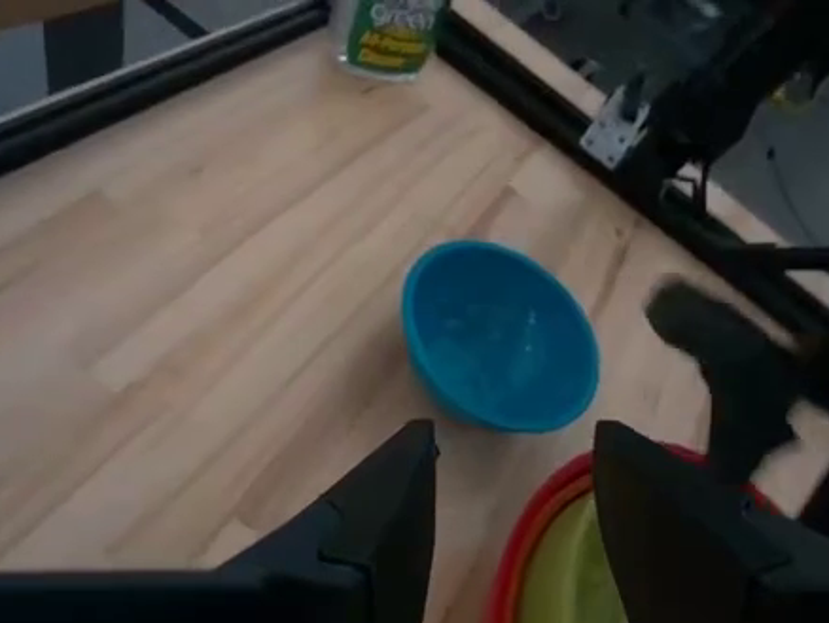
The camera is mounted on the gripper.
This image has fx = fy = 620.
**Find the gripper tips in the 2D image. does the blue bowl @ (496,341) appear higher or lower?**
In the 2D image, the blue bowl @ (496,341) appears higher than the gripper tips.

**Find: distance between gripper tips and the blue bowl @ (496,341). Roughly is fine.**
The gap is 15 in.

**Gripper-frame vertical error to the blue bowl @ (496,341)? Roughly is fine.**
Move the gripper 4 in down.

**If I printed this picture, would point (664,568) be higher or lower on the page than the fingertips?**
In the picture, point (664,568) appears lower than the fingertips.

